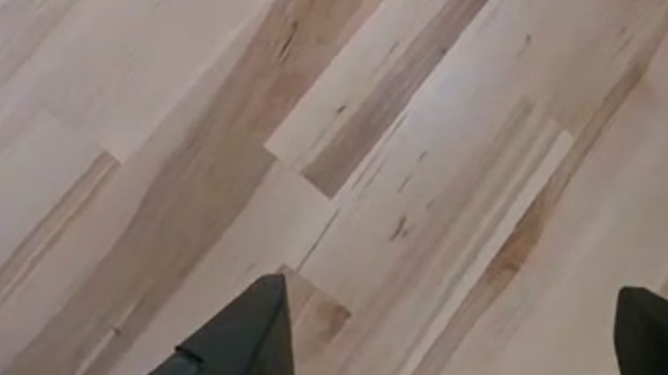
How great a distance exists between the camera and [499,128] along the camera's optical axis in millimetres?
346

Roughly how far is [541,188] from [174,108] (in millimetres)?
194

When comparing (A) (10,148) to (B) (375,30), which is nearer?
(A) (10,148)

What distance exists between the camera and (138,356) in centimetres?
32.0

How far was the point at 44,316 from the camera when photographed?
318 millimetres

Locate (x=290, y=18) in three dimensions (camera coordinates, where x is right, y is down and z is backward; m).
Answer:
(-0.021, -0.086, -0.341)

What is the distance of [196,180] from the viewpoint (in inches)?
12.97

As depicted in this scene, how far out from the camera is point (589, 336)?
33.9 centimetres

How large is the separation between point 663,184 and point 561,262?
0.080m

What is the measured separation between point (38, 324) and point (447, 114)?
0.220 metres

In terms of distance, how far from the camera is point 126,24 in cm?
33.3

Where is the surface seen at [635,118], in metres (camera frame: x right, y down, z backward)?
(0.175, -0.041, -0.354)

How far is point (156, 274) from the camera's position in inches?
12.75

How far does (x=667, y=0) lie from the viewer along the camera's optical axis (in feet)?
1.190

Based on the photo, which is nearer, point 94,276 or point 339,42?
point 94,276

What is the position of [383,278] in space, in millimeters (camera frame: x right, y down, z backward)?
(27, 47, -333)

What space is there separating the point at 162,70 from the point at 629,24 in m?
0.258

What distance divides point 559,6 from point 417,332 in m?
0.199

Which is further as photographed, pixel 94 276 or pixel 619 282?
pixel 619 282

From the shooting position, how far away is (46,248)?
0.321m

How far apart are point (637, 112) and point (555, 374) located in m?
0.158
